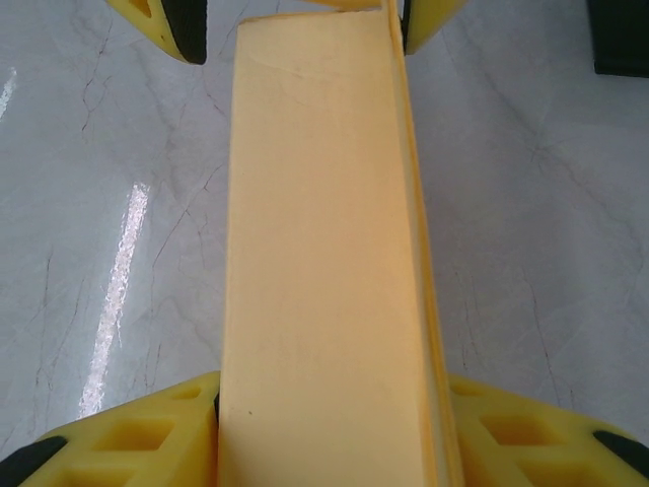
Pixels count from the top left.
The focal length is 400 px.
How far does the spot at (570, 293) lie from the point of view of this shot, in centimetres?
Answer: 18.2
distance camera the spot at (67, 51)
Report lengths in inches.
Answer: 8.9
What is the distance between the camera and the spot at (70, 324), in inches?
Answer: 6.9
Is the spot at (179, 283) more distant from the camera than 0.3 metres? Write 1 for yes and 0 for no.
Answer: 0
